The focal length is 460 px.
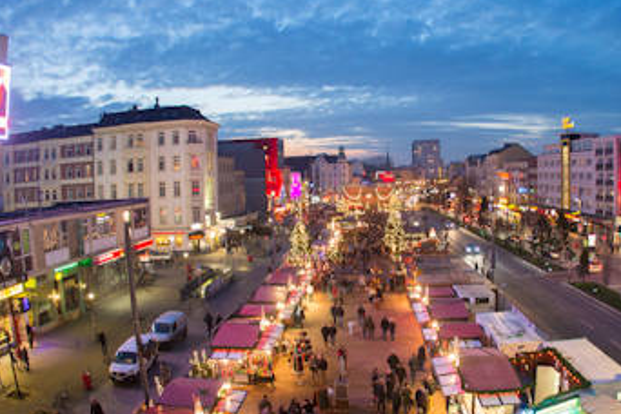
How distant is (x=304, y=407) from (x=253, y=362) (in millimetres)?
4818

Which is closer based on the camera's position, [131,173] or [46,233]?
[46,233]

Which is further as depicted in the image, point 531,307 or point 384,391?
point 531,307

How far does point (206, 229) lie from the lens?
5357cm

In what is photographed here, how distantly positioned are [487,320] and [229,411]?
12.4 metres

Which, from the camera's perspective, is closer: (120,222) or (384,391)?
(384,391)

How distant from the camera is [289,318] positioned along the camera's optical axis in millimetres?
28768

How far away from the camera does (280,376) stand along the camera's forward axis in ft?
70.5

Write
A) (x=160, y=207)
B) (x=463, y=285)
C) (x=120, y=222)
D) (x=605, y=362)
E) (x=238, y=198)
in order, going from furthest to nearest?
(x=238, y=198)
(x=160, y=207)
(x=120, y=222)
(x=463, y=285)
(x=605, y=362)

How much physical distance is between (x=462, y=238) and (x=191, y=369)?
153ft

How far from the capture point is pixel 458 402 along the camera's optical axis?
53.7 ft

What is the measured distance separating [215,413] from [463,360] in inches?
361

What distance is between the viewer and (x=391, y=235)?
46.8m

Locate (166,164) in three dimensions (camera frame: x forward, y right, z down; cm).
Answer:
(5117, -1428, -425)

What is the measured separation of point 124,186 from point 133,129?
5.95 metres

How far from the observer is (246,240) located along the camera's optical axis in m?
62.2

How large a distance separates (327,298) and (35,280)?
17693 millimetres

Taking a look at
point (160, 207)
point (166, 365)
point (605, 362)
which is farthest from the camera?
point (160, 207)

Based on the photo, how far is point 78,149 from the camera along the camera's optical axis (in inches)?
2171

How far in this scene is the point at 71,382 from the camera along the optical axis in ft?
72.8

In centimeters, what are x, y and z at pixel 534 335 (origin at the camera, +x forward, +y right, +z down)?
(1968, 1030, 588)

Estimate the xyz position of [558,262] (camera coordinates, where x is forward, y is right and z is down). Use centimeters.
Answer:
(4290, 2491, 562)

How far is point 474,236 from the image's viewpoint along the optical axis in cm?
6162
